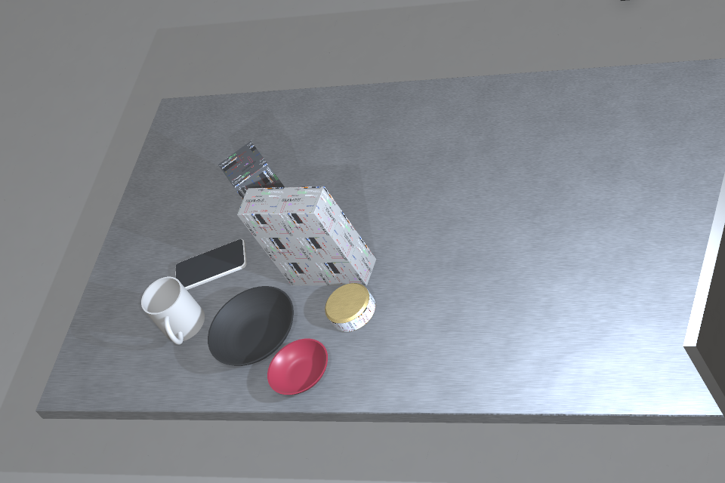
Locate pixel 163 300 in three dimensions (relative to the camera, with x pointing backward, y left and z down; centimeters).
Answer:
(-427.2, 36.1, 10.8)

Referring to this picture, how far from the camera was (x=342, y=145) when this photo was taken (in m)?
4.379

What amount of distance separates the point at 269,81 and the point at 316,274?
1.493m

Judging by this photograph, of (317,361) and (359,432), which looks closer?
(317,361)

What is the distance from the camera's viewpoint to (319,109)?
4465 millimetres

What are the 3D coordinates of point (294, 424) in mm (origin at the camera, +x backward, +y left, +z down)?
(-4887, 140, 380)

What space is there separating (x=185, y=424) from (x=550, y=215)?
4.181 ft

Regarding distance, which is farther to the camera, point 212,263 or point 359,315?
point 212,263

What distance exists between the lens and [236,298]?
13.802 feet

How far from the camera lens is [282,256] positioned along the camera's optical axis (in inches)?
162.94

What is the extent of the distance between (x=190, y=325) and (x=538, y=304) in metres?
0.669

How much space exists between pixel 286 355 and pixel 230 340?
0.139m

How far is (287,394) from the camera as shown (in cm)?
402.5

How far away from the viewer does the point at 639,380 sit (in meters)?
3.753

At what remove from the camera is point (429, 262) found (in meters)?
4.105

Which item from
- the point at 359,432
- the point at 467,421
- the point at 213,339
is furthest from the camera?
the point at 359,432

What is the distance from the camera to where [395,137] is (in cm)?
433.0
